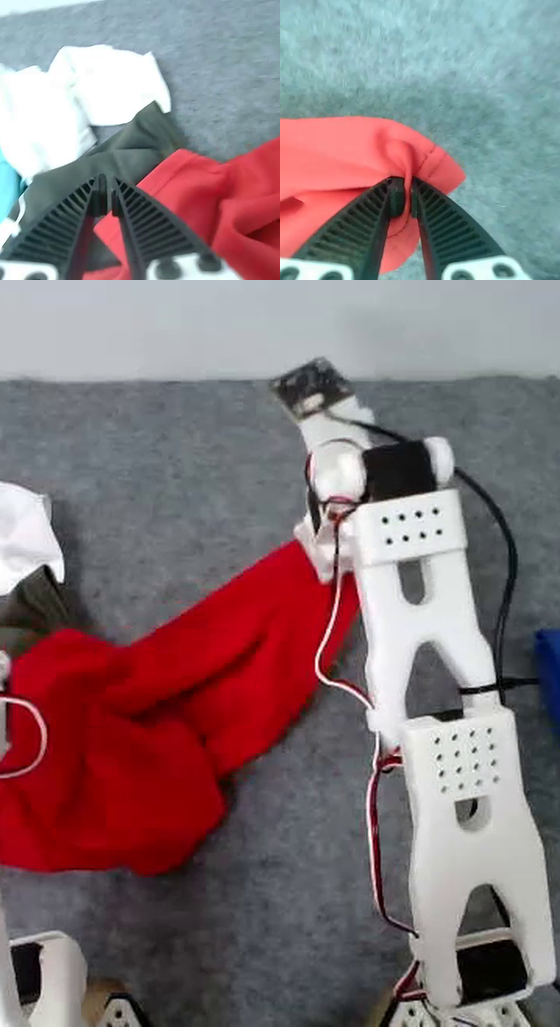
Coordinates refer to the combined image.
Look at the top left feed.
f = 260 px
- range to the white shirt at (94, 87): 29.5 cm
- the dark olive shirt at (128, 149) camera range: 24.2 cm
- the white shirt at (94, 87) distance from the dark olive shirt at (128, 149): 9.5 cm
